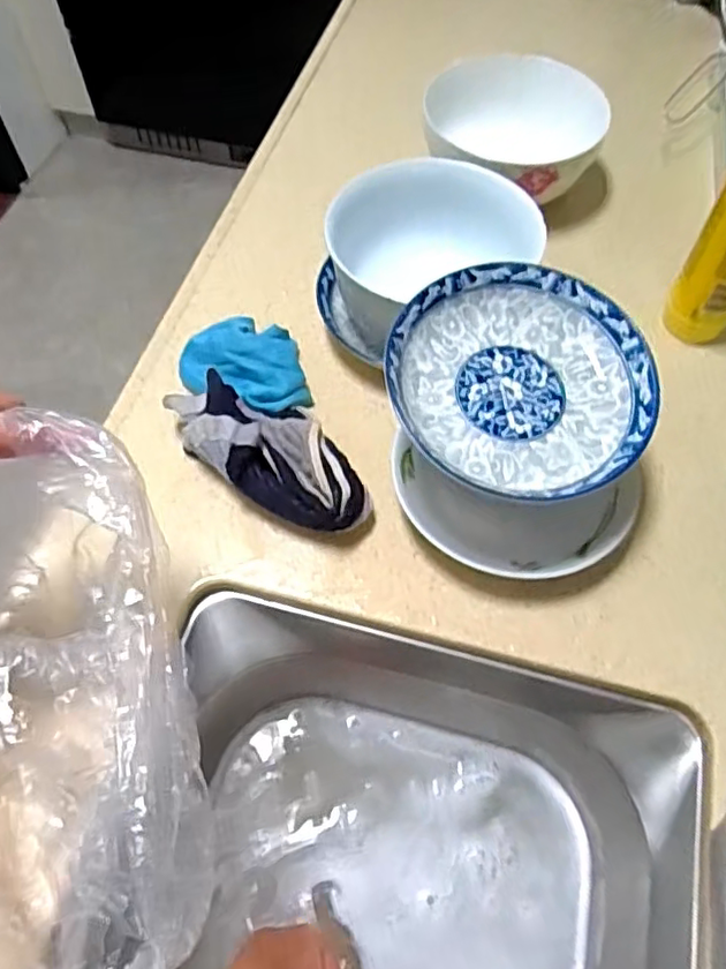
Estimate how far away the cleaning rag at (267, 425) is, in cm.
55.2
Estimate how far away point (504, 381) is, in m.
0.46
